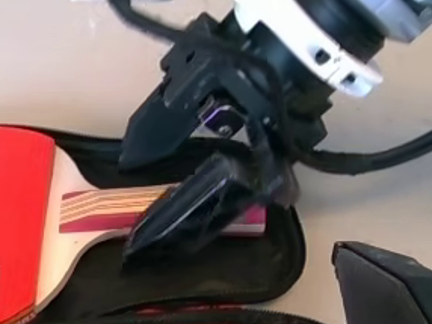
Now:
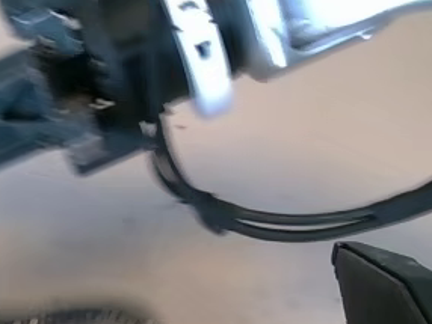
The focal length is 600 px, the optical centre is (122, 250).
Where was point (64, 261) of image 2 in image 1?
hidden
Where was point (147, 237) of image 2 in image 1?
hidden
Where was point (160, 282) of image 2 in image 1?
hidden
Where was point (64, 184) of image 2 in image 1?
hidden
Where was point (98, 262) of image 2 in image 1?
hidden
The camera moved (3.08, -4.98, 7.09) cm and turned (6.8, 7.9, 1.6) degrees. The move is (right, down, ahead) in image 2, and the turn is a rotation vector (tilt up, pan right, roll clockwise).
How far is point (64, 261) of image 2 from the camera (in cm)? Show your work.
Same point in image 1: hidden, so can't triangulate
Depth ~ 30.0 cm
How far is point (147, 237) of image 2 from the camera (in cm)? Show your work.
Same point in image 1: hidden, so can't triangulate
Depth ~ 31.5 cm
